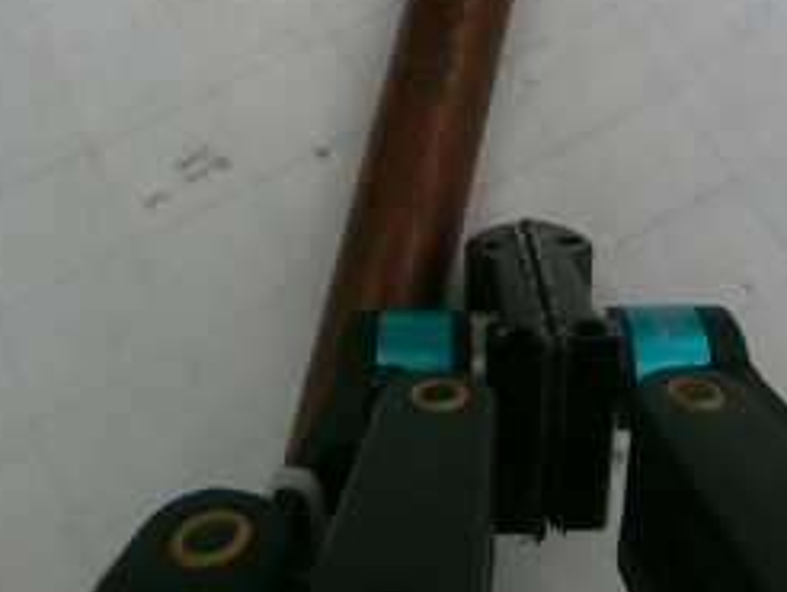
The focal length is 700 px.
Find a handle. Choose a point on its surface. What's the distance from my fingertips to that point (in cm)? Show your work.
Where the fingertips would meet: at (505, 298), depth ≈ 11.2 cm
Handle: at (430, 116), depth ≈ 9.1 cm
Ahead = object depth - fingertip depth = 9.1 - 11.2 = -2.1 cm
Right of the fingertips ≈ -1.1 cm
Down from the fingertips ≈ -2.5 cm
Total distance = √(ahead² + right² + down²) = √((-2.1)² + (-1.1)² + (-2.5)²) = 3.4 cm
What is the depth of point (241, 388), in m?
0.11
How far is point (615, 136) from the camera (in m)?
0.12
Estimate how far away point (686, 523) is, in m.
0.06
